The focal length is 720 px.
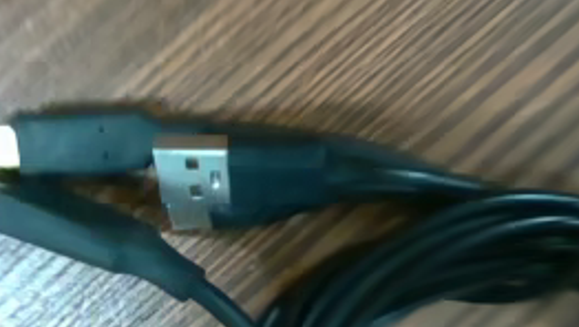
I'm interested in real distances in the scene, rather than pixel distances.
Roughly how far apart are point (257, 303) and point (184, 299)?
0.018 metres

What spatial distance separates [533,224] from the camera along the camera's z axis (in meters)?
0.126

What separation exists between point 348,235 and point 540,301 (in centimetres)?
4.1

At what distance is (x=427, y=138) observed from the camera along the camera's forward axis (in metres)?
0.138

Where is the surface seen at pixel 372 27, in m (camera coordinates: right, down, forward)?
(0.016, -0.026, 0.137)

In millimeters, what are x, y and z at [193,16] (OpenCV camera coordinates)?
(-18, -28, 139)

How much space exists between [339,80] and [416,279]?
40 mm

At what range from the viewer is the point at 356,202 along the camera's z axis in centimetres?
13.8

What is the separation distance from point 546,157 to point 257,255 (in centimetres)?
6.0

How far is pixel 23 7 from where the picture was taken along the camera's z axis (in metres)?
0.140

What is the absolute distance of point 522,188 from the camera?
137mm

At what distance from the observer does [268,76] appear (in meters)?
0.139

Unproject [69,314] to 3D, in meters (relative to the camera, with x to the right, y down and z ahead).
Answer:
(-0.042, 0.029, 0.144)

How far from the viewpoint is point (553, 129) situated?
0.136 meters

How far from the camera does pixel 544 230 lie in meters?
0.126

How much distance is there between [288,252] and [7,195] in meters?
0.051

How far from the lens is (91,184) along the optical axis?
14.1cm

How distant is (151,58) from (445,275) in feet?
0.224
